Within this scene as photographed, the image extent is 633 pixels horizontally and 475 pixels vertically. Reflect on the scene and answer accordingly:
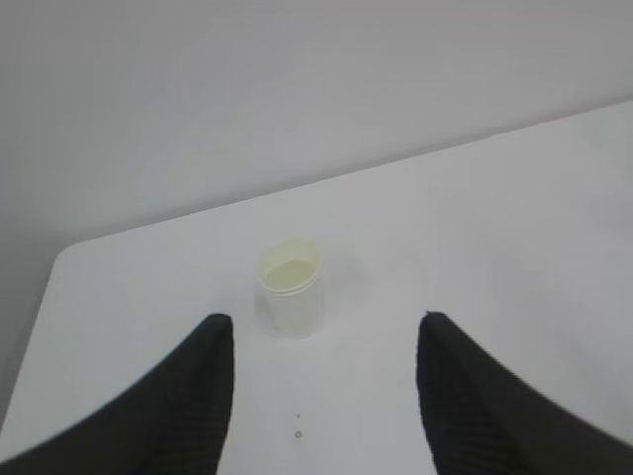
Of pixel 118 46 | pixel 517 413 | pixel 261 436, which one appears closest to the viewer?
pixel 517 413

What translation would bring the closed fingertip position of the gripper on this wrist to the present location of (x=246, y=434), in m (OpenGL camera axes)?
(-0.065, -0.156, -0.319)

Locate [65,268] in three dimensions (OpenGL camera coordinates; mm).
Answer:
(-345, -65, -674)

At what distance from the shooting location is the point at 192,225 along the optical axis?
0.702 metres

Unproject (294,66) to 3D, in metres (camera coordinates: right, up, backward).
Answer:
(-0.029, 0.198, -0.624)

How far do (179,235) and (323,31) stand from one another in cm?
33.6

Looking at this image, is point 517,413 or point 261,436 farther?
point 261,436

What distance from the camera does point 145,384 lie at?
0.086 meters

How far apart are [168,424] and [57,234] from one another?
0.731 metres

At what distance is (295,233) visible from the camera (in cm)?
64.8

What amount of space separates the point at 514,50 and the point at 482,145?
0.137 metres

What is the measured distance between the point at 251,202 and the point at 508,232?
0.357m

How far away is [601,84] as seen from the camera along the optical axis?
0.759 metres

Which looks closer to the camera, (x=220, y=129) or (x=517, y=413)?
(x=517, y=413)

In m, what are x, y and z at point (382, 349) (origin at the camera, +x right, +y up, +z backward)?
(0.065, -0.127, -0.484)

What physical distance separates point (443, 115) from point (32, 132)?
1.828 feet

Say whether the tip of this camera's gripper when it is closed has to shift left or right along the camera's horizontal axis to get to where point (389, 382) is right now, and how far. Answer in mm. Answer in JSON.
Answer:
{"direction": "right", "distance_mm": 65}

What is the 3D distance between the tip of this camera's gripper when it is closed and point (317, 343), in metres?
0.393

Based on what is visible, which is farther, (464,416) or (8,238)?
(8,238)

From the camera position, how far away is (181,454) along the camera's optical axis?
3.23 inches

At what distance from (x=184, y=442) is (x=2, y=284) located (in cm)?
80.7

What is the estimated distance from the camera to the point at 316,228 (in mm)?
650

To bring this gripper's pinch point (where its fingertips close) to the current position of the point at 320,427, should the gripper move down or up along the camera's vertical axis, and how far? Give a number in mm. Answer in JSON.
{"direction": "down", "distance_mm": 146}

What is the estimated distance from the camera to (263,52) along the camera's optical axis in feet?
1.978

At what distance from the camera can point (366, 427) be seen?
0.425 meters

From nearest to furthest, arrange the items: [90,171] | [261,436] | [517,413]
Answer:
1. [517,413]
2. [261,436]
3. [90,171]

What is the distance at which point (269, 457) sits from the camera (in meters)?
0.419
